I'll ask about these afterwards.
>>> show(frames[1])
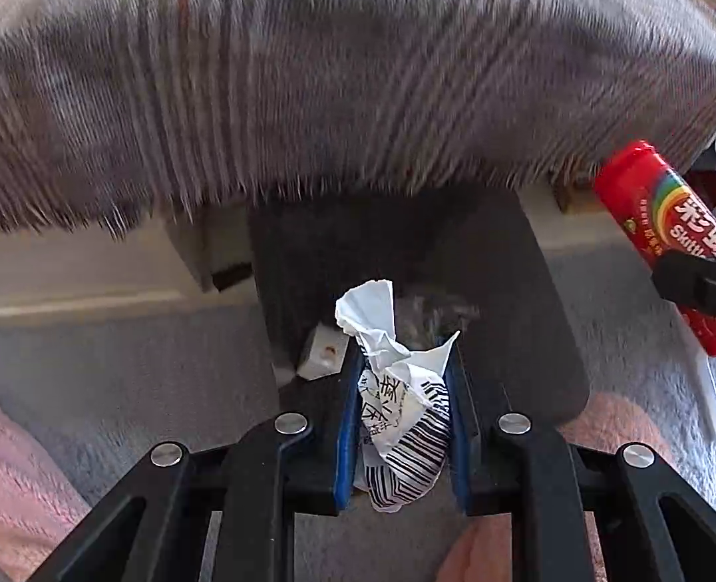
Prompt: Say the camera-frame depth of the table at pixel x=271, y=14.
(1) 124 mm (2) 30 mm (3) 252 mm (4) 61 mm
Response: (1) 124 mm

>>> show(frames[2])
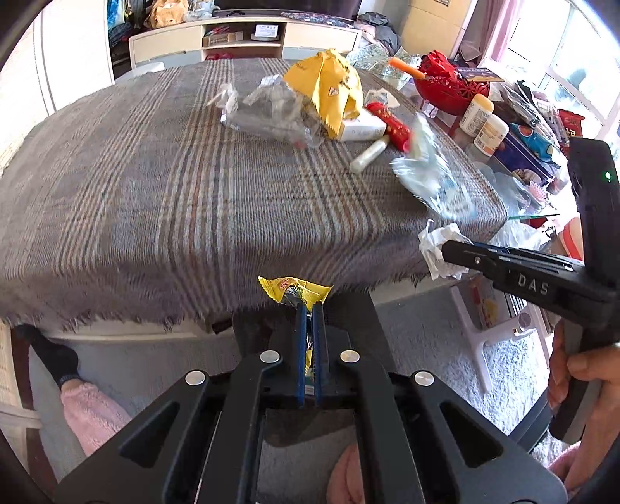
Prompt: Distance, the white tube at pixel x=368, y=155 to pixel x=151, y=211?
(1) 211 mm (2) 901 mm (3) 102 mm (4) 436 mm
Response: (1) 211 mm

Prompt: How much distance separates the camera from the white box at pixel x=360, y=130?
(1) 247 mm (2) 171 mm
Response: (1) 247 mm

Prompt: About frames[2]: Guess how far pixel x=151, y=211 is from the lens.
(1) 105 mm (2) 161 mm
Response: (2) 161 mm

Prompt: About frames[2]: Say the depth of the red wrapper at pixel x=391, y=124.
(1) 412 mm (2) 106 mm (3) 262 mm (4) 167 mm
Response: (3) 262 mm

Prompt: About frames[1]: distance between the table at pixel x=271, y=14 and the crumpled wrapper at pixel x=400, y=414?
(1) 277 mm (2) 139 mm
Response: (2) 139 mm

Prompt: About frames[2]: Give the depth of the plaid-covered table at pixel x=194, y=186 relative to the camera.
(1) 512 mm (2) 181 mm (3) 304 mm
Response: (2) 181 mm

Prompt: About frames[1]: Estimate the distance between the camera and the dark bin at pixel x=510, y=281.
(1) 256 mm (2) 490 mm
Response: (1) 256 mm

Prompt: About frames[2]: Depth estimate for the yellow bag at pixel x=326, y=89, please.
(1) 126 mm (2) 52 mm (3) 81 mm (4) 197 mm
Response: (4) 197 mm

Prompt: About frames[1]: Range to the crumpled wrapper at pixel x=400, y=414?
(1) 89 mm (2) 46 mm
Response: (1) 89 mm

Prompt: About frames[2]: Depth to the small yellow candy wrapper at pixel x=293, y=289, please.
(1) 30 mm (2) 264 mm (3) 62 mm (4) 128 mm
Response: (4) 128 mm

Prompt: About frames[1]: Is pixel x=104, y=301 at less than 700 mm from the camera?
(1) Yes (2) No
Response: (1) Yes

